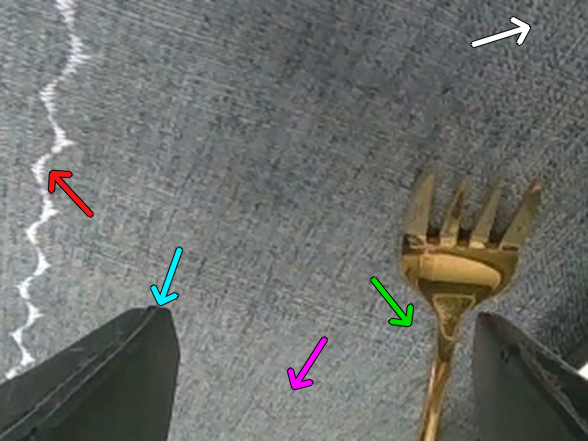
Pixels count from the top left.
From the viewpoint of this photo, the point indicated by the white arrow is 12.2 centimetres away.
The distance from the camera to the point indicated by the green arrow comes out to 18.6 centimetres.
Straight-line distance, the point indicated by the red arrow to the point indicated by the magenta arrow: 9.0 centimetres.
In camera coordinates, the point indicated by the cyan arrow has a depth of 19.2 centimetres.
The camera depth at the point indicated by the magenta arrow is 21.7 centimetres.
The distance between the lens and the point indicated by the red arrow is 16.5 centimetres.
